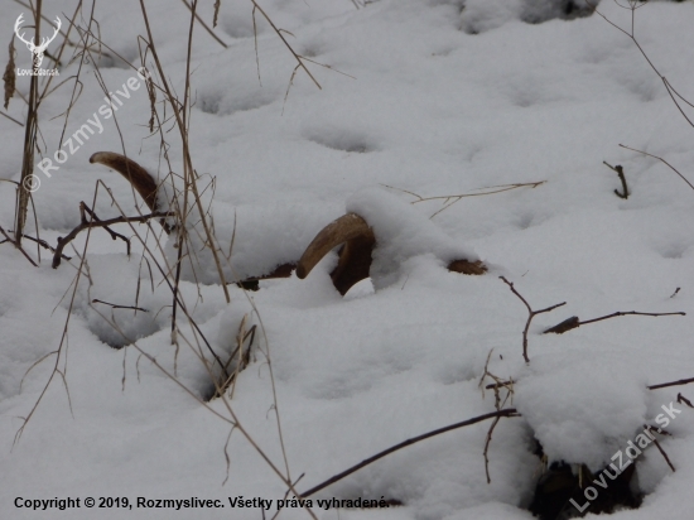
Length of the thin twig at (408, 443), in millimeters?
Looks like 351 mm.

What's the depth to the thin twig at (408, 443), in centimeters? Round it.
152 cm, roughly.

